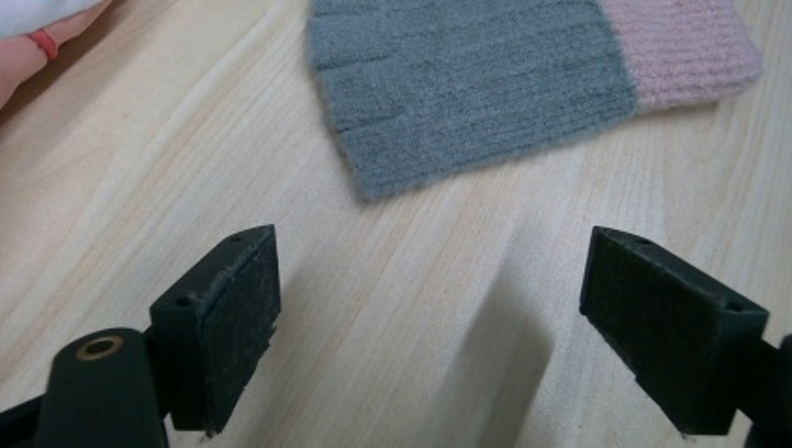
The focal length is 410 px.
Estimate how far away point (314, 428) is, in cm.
9.8
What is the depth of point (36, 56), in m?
0.114
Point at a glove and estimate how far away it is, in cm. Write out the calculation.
Location: (467, 84)
Endpoints: (324, 100), (710, 100)
Size in the image = 710 - 324 = 386 px
Physical size ≈ 13.5 cm
Depth = focal length * physical size / size in the image = 410 * 13.5 / 386 = 14.3 cm
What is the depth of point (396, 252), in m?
0.118
